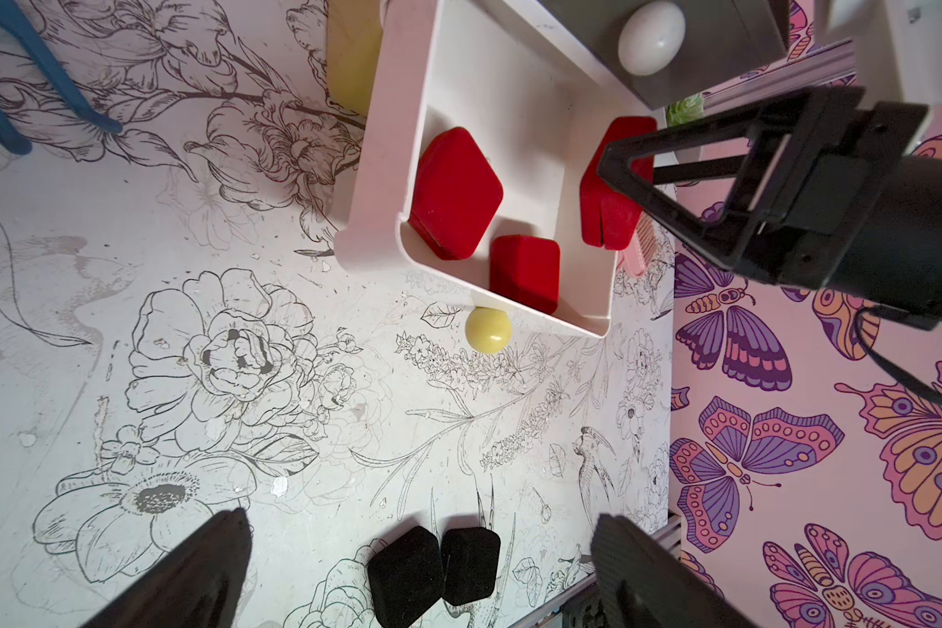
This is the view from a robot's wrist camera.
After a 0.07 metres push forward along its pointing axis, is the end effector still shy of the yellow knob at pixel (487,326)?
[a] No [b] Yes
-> [b] Yes
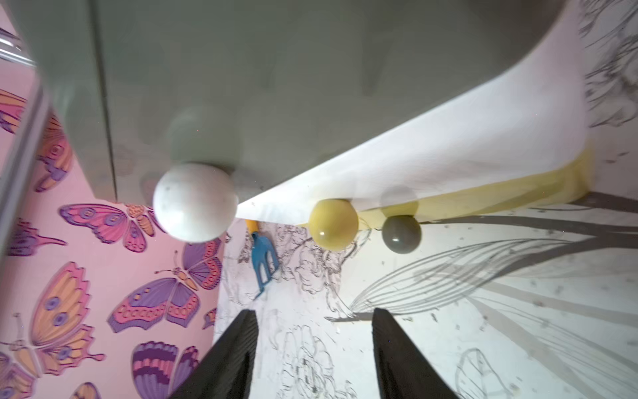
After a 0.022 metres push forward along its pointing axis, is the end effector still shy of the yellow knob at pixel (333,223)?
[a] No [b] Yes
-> [b] Yes
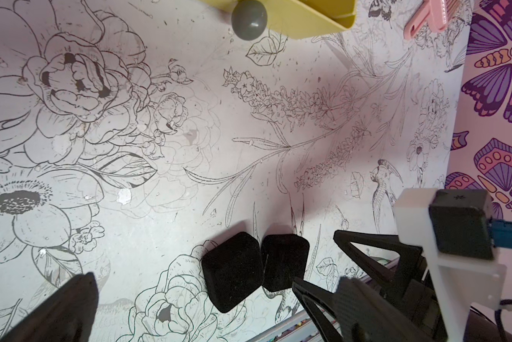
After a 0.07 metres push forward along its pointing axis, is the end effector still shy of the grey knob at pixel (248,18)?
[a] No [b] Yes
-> [b] Yes
